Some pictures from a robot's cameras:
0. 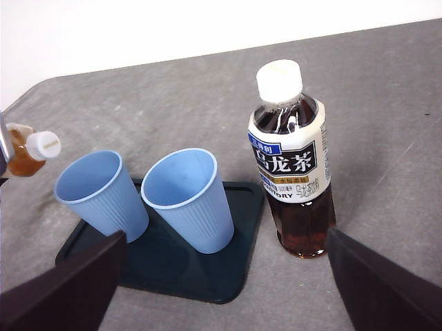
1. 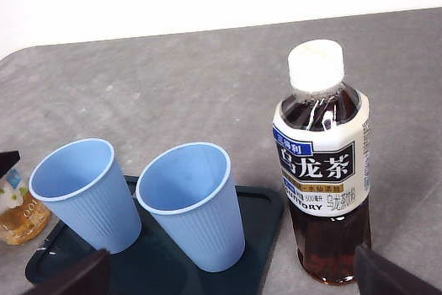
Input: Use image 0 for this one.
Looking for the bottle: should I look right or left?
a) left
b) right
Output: b
